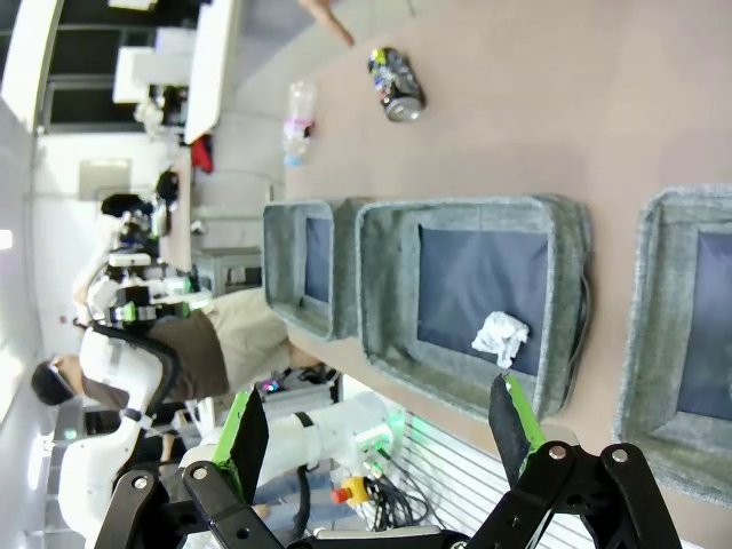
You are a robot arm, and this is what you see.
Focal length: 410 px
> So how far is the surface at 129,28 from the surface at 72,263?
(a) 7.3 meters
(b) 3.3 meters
(b)
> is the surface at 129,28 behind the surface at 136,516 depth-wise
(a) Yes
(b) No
(a)
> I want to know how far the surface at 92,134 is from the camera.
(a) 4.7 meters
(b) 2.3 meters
(a)
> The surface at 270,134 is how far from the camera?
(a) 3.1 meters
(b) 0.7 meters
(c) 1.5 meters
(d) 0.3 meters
(a)
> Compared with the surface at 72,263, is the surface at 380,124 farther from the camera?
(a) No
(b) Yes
(a)
